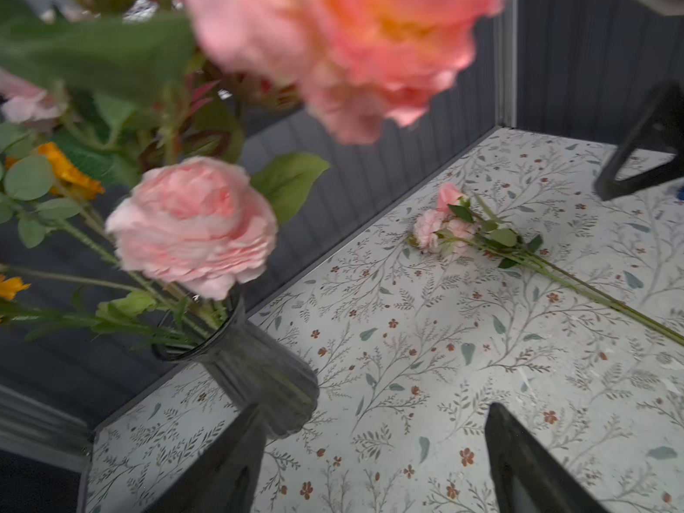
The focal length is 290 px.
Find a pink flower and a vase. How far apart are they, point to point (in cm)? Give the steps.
Pink flower: at (194, 227), depth ≈ 14.0 cm
Vase: at (261, 374), depth ≈ 33.3 cm
Gap in the image plane ≈ 14.8 cm
Depth gap = 33.3 - 14.0 = 19.3 cm
Straight-line distance = √(gap in the image plane² + depth gap²) = √(14.8² + 19.3²) = 24.3 cm
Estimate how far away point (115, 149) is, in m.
0.13
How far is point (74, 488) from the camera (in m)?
0.46
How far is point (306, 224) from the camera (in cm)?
64.4
